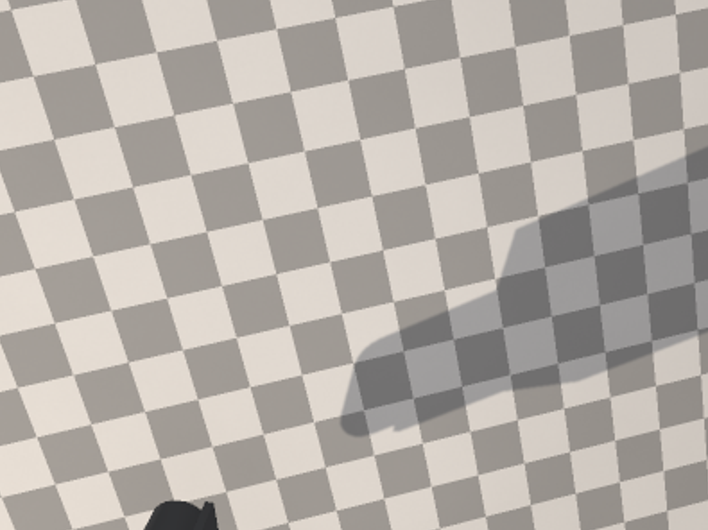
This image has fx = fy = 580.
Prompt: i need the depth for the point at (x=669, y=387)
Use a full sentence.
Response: The point at (x=669, y=387) lies at roughly 0.139 m from the camera.

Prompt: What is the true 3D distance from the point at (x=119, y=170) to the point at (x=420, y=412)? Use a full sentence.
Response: The actual distance between the point at (x=119, y=170) and the point at (x=420, y=412) is close to 0.084 m.

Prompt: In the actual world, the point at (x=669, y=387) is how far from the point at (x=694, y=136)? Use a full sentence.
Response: The distance separating the point at (x=669, y=387) and the point at (x=694, y=136) is roughly 0.060 m.

